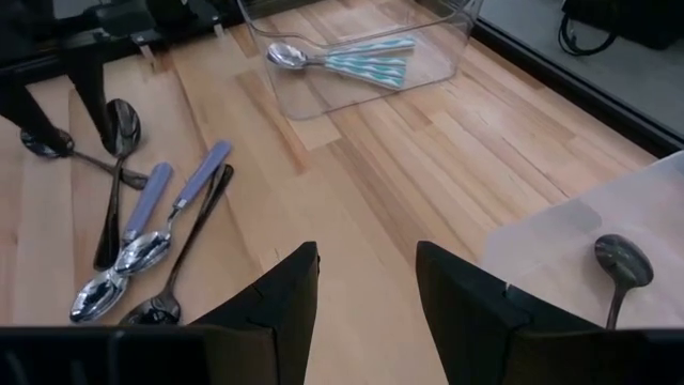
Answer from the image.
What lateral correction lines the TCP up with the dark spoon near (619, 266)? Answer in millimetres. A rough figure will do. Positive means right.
+201
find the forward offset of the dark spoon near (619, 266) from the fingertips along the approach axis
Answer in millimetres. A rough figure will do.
128
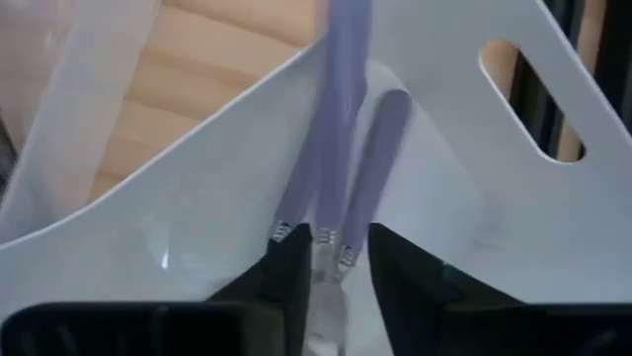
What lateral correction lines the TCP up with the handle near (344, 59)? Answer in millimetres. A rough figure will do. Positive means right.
+6
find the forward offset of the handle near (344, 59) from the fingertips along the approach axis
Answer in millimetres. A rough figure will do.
84
